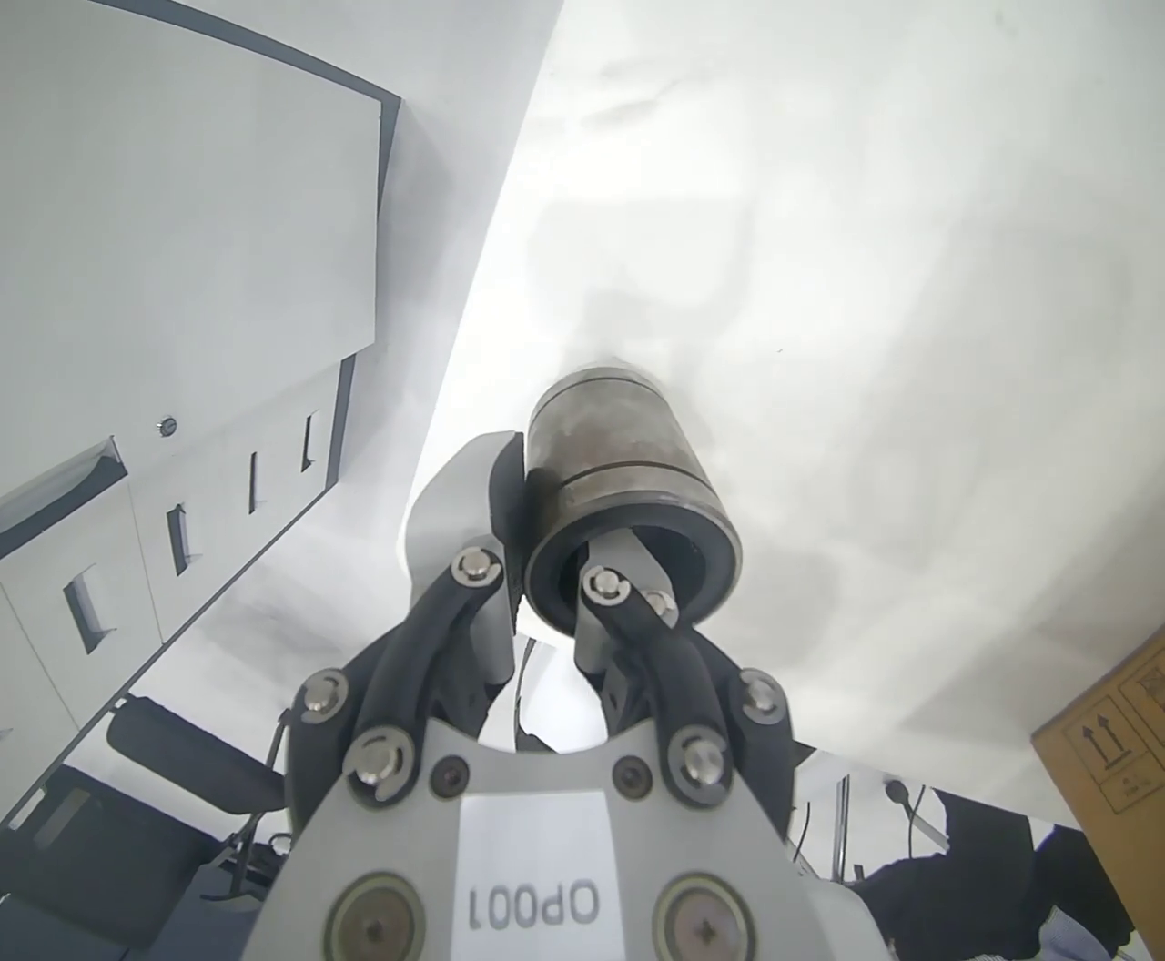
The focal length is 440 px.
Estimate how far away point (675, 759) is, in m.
0.060
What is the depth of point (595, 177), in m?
0.129
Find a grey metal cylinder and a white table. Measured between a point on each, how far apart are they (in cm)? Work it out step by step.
Grey metal cylinder: at (619, 474), depth ~ 10.3 cm
White table: at (819, 227), depth ~ 12.7 cm
Difference across the image ~ 9.9 cm
Depth difference = 12.7 - 10.3 = 2.4 cm
Distance = sqrt(difference across the image**2 + depth difference**2) = sqrt(9.9**2 + 2.4**2) = 10.2 cm
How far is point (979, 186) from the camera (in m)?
0.115
